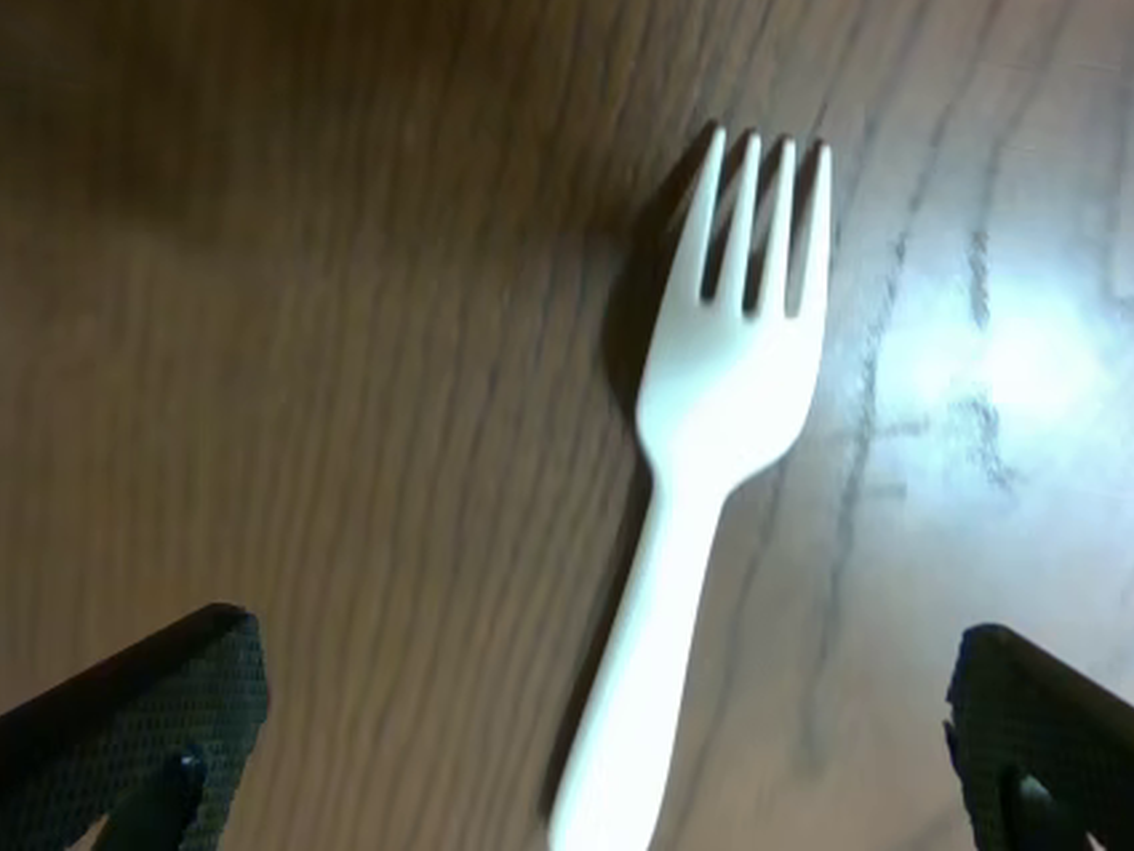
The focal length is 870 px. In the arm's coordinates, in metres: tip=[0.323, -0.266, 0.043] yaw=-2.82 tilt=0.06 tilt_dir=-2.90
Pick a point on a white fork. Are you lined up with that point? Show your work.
White fork: at (721, 412)
Spot straight below the gripper: (580, 443)
Offset right in the image ≈ 0.021 m
Offset up in the image ≈ 0.011 m
Image right, in the arm's axes = (cos(yaw), sin(yaw)) = (cos(-2.82), sin(-2.82)) = (-0.949, -0.316)
Image up, in the arm's axes = (-sin(yaw), cos(yaw)) = (0.316, -0.949)
Move = offset right * image right + offset up * image up = 0.021 * (-0.949, -0.316) + 0.011 * (0.316, -0.949) = (-0.016, -0.017) m
Target = tip + move = (0.323, -0.266) + (-0.016, -0.017) = (0.307, -0.283) m
Distance to move = sqrt((-0.016)^2 + (-0.017)^2) = 0.023 m
Lined up (within 0.02 m)? 0.023 >= 0.02, so no
